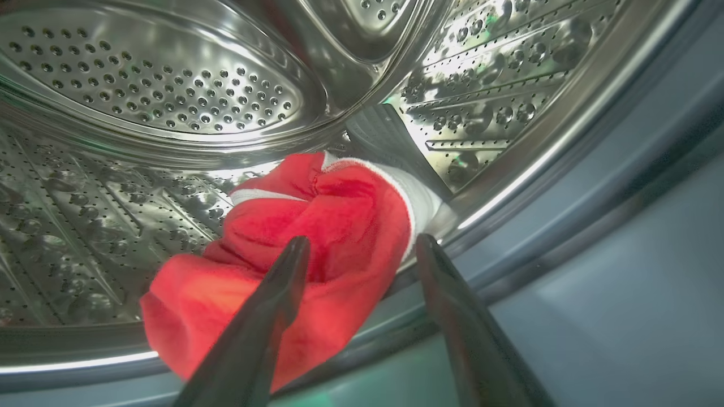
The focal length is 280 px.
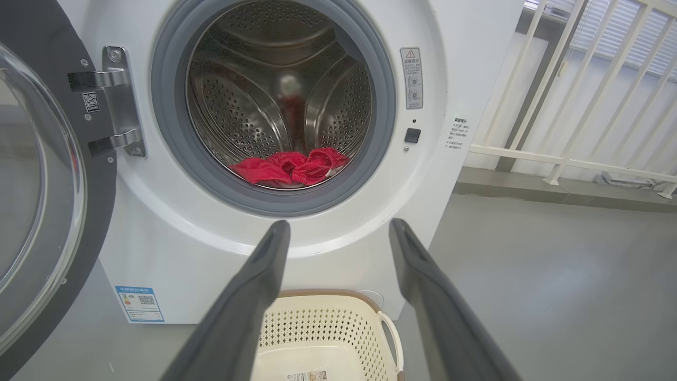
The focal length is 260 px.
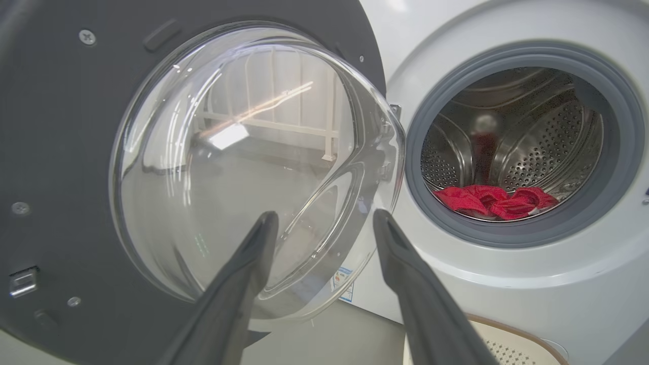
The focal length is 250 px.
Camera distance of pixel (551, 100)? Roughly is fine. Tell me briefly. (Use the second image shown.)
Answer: 1328 millimetres.
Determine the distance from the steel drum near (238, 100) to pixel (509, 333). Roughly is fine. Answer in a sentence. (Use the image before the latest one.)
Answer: It comes to 957 millimetres.
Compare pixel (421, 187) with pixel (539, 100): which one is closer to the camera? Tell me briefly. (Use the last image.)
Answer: Pixel (421, 187), I think.
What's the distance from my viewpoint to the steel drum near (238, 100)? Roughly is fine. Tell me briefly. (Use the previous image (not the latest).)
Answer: Roughly 675 millimetres.
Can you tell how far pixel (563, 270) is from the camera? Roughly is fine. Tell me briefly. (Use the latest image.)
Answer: 417 millimetres.
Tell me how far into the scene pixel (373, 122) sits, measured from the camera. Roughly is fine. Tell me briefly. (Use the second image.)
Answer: About 395 millimetres.
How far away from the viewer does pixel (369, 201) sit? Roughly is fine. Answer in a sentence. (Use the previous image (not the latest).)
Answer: It's 453 millimetres away.
